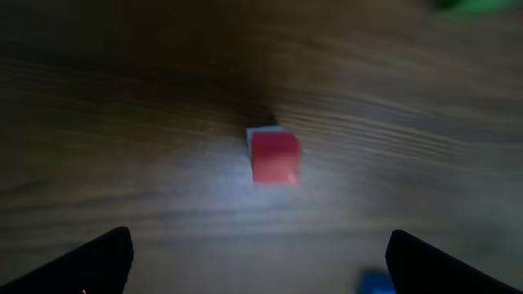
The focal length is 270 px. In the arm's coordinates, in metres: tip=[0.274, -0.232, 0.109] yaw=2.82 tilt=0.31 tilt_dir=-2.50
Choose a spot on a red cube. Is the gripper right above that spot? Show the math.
Red cube: pixel (275, 157)
Where the gripper would land: (239, 161)
Offset right in the picture ≈ 0.018 m
Offset up in the picture ≈ 0.018 m
Picture right, in the arm's axes = (cos(yaw), sin(yaw)) = (cos(2.82), sin(2.82)) = (-0.949, 0.316)
Picture up, in the arm's axes = (-sin(yaw), cos(yaw)) = (-0.316, -0.949)
Move = offset right * picture right + offset up * picture up = 0.018 * (-0.949, 0.316) + 0.018 * (-0.316, -0.949) = (-0.023, -0.011) m
New position = tip + move = (0.274, -0.232) + (-0.023, -0.011) = (0.251, -0.243) m
Distance to move = sqrt((-0.023)^2 + (-0.011)^2) = 0.025 m
Lined up (within 0.02 m)? 0.025 >= 0.02, so no
